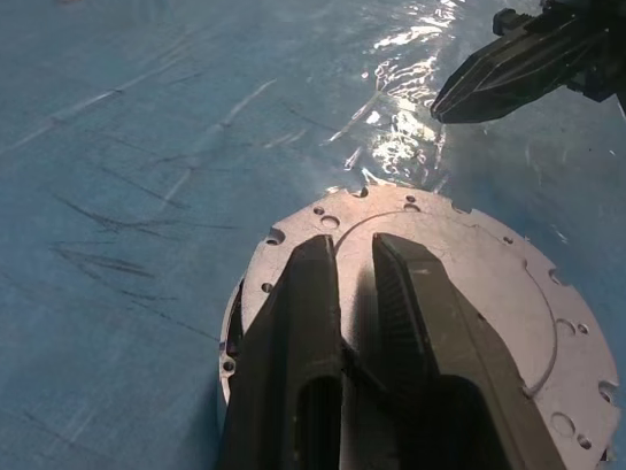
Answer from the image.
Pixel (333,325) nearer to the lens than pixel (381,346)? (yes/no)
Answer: yes
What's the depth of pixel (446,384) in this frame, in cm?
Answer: 6 cm
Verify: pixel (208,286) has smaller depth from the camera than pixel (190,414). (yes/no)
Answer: no
